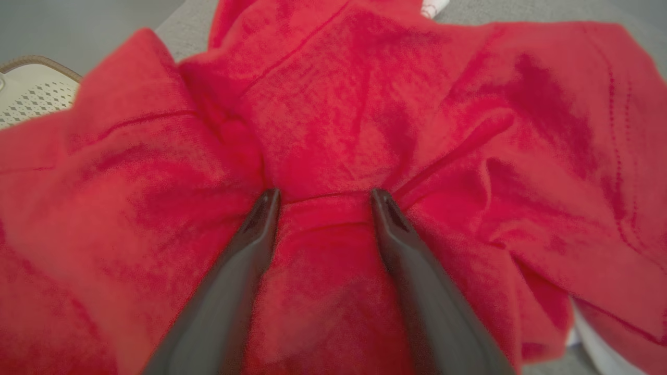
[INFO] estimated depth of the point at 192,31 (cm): 13.6
